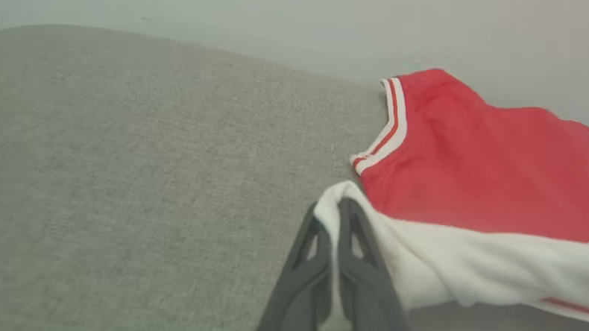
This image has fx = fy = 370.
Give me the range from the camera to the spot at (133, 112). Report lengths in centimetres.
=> Approx. 24.7 cm
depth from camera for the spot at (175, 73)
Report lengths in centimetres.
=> Approx. 29.6 cm
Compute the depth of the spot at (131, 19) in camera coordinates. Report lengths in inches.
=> Approx. 20.9 in
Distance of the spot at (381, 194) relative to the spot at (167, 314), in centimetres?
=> Approx. 12.9 cm
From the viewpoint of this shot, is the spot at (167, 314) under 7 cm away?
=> No
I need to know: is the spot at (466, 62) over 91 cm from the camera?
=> No
